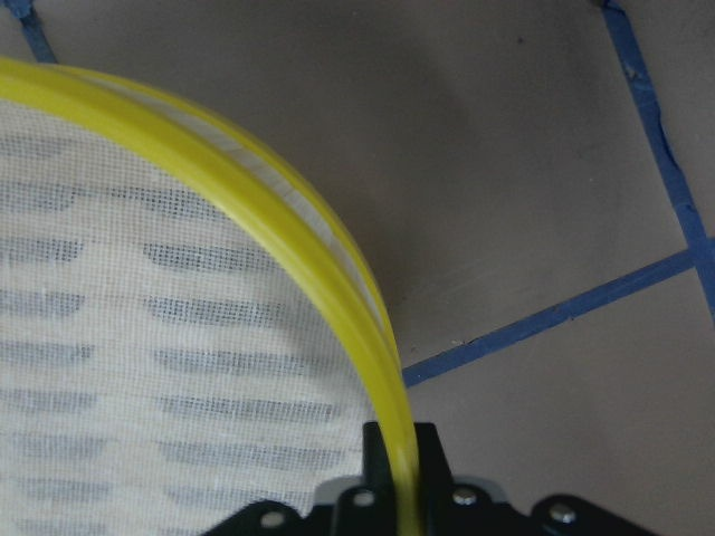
Question: Of the two, point (x=476, y=249) and point (x=181, y=274), which is closest to the camera?
Answer: point (x=181, y=274)

Question: Let me know the depth of point (x=404, y=459).
Answer: 12.4 centimetres

Question: Relative to the camera, is point (x=641, y=19) nearer than point (x=191, y=134)?
Answer: no

Question: Estimate depth: point (x=337, y=39).
Answer: 23.1 centimetres

Question: Estimate how far from the lens point (x=474, y=256) is.
Answer: 24.8 centimetres

